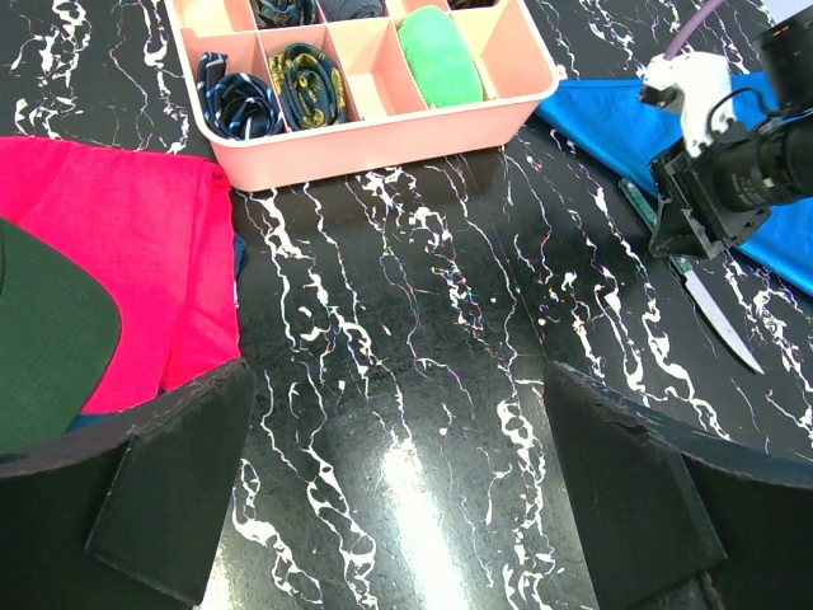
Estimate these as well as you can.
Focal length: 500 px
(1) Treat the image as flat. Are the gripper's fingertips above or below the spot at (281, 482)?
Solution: above
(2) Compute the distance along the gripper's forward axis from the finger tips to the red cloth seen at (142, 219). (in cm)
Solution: about 20.9 centimeters
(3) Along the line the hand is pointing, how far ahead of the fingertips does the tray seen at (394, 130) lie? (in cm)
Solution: about 28.8 centimeters
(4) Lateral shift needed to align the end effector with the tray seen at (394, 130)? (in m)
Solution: 0.011 meters to the left
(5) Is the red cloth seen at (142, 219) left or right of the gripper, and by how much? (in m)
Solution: 0.200 meters to the left
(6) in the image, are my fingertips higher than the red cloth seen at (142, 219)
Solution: no
